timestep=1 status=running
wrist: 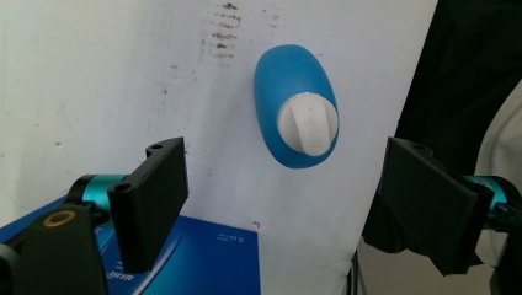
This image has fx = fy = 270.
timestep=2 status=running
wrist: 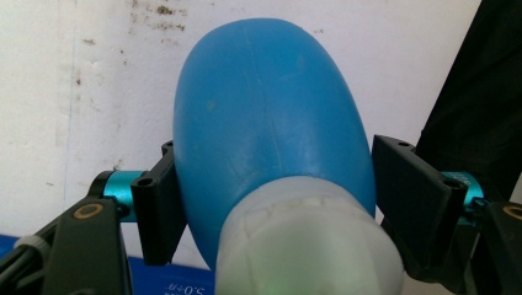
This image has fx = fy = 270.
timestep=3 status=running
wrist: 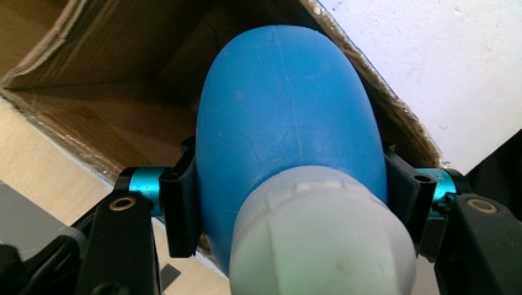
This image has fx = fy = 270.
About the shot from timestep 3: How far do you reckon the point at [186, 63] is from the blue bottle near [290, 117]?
20.1 centimetres
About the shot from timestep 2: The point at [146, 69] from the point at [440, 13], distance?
24.0 centimetres
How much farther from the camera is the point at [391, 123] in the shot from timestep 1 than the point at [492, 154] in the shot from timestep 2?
7.8 centimetres
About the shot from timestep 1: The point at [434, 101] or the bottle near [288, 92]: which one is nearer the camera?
the bottle near [288, 92]
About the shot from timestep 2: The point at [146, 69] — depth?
20.7 centimetres
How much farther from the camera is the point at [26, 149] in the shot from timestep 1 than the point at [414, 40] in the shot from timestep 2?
10.8 centimetres
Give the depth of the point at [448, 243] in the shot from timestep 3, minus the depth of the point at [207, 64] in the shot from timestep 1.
-24.7 centimetres
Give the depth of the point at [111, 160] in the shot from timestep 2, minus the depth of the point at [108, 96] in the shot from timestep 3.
8.2 centimetres
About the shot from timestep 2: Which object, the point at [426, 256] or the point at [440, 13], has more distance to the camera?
the point at [440, 13]
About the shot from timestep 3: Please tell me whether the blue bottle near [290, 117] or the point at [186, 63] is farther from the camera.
the point at [186, 63]
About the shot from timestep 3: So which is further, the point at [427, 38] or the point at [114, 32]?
the point at [427, 38]
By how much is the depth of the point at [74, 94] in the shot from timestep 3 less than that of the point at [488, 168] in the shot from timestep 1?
22.6 centimetres
